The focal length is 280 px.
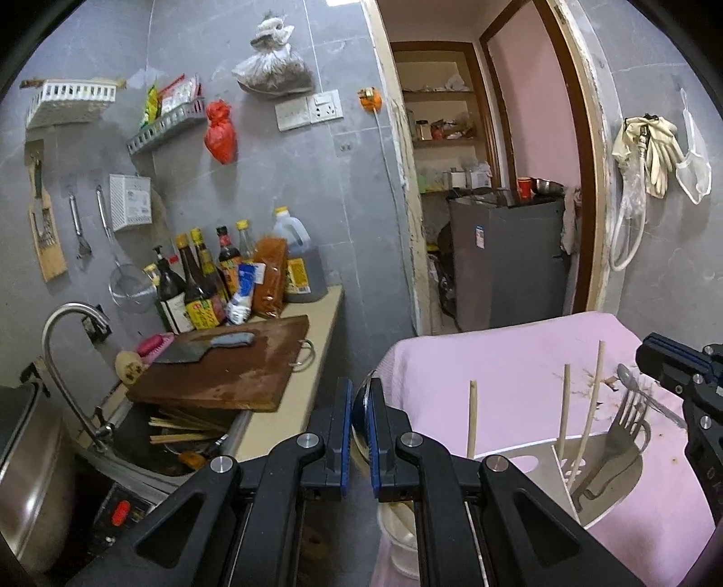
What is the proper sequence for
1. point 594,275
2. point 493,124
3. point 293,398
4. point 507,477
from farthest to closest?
point 493,124 > point 594,275 > point 293,398 > point 507,477

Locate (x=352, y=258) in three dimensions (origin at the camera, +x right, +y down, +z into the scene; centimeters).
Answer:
(-1.3, -15.5, 75.3)

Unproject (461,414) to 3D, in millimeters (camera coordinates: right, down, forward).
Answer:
(134, 128, 324)

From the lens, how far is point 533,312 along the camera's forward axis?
3.913 ft

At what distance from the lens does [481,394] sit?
0.345 m

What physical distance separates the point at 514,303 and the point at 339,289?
2.921ft

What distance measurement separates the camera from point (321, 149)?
619 mm

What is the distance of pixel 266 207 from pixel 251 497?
2.473 feet

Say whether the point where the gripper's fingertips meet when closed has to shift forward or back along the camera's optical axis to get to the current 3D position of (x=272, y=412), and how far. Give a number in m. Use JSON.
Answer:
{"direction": "forward", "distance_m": 0.247}

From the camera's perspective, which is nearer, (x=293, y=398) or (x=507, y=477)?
(x=507, y=477)

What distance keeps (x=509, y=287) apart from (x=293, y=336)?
1.037 m

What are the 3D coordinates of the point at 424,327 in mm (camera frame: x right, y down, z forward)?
(207, 38, 847)

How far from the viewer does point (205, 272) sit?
66.9 cm

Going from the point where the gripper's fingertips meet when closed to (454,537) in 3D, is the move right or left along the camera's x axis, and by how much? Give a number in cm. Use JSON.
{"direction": "right", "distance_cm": 2.0}

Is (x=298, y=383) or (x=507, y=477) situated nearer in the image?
(x=507, y=477)

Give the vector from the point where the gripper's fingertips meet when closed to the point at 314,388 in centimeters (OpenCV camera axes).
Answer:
(-6.6, 8.0, 29.2)

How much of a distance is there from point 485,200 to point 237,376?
4.297ft

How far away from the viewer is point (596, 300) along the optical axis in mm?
768

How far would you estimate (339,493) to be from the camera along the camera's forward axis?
0.209ft

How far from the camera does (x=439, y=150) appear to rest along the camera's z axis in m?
1.723

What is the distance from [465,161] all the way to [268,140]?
168.7cm

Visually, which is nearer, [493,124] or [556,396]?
[556,396]

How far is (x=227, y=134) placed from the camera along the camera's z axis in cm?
54.2

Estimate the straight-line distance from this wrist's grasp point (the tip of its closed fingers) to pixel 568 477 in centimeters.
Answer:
18.3

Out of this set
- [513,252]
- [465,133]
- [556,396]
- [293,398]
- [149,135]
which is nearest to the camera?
[556,396]

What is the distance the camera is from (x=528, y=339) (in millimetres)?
415

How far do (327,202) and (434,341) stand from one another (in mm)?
461
